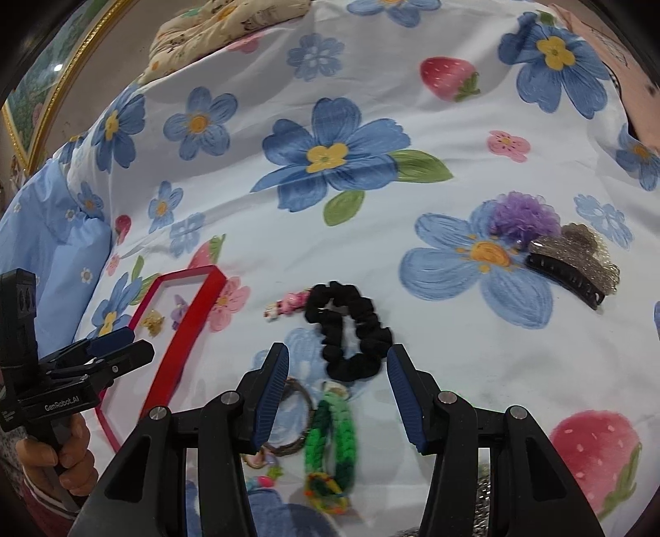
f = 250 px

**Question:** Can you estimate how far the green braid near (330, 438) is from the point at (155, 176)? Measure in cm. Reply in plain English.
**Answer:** Somewhere around 66.1cm.

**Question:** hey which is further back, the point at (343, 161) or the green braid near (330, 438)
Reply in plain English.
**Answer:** The point at (343, 161) lies farther out.

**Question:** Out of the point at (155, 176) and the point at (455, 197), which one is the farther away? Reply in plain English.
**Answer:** The point at (155, 176), it's more distant.

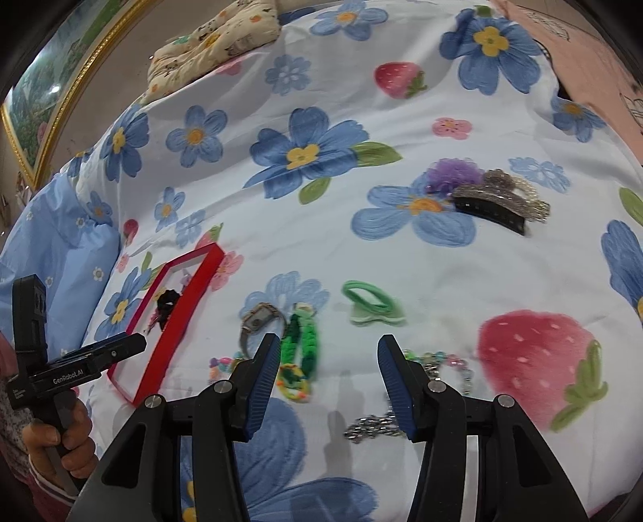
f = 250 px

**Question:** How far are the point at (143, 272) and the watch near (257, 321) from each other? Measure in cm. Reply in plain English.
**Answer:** approx 50.7cm

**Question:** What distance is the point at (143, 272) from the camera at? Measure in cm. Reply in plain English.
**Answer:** 53.4cm, roughly.

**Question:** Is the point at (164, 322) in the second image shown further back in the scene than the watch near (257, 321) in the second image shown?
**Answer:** Yes

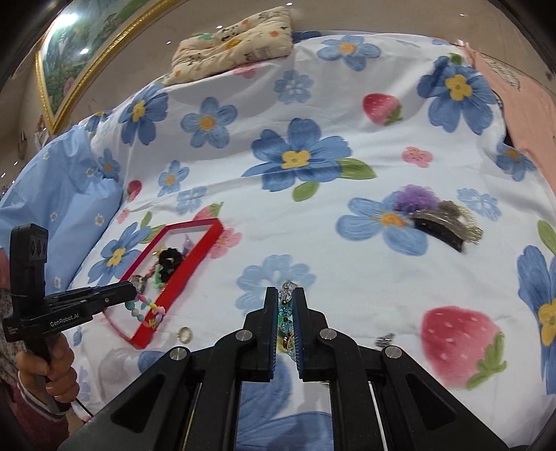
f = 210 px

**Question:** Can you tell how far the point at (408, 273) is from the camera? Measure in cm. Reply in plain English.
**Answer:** Its depth is about 22.6cm.

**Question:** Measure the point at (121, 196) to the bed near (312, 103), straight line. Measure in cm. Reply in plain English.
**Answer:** About 84.5cm.

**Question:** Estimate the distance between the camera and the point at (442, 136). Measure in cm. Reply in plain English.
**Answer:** Its depth is about 38.7cm.

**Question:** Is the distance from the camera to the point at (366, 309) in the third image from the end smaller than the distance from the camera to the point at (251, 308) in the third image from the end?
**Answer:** Yes

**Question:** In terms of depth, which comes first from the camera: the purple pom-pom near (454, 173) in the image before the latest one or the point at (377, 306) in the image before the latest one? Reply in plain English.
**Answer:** The point at (377, 306) in the image before the latest one is nearer the lens.

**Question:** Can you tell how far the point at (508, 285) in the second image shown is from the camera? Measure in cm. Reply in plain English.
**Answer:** 16.7cm.

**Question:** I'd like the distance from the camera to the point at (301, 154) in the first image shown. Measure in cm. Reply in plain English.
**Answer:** Roughly 42.4cm from the viewpoint.

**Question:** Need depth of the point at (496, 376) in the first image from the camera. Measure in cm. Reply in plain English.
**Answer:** 14.2cm or so.

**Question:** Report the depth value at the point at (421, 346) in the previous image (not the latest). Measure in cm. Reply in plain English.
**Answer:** About 17.3cm from the camera.

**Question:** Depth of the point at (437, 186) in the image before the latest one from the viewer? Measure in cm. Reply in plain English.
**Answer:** 27.3cm.

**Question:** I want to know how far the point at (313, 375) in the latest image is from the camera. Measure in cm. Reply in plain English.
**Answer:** That's 6.2cm.

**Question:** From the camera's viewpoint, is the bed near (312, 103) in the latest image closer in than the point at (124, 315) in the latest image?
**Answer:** No

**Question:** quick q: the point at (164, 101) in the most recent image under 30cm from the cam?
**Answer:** No

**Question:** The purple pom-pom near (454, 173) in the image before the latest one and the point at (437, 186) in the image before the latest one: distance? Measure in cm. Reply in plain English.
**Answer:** That's roughly 3.1cm.

